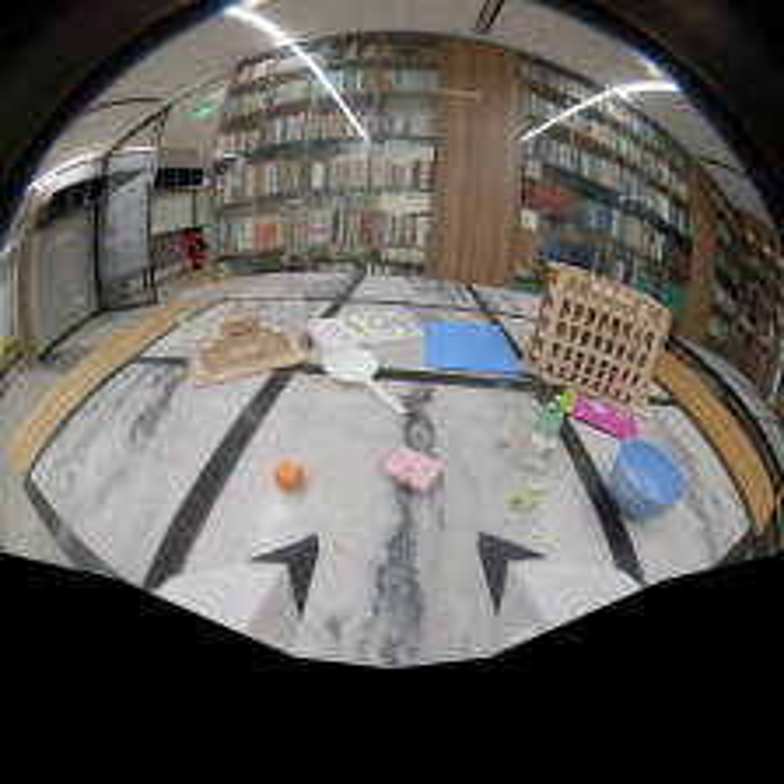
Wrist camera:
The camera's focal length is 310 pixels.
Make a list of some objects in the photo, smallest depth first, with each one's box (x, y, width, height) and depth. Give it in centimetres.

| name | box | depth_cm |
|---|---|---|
| orange cube | [273, 462, 31, 32] | 35.0 |
| small yellow-green object | [511, 486, 39, 25] | 36.6 |
| pink cassette | [385, 448, 56, 46] | 39.1 |
| green clear bottle | [522, 402, 42, 70] | 39.8 |
| wooden basket | [522, 262, 150, 151] | 57.4 |
| brown cardboard model | [189, 304, 119, 84] | 63.0 |
| white ladle | [322, 346, 84, 70] | 63.6 |
| blue folder | [427, 322, 98, 56] | 78.8 |
| book | [308, 312, 116, 34] | 83.6 |
| book | [308, 210, 24, 35] | 209.6 |

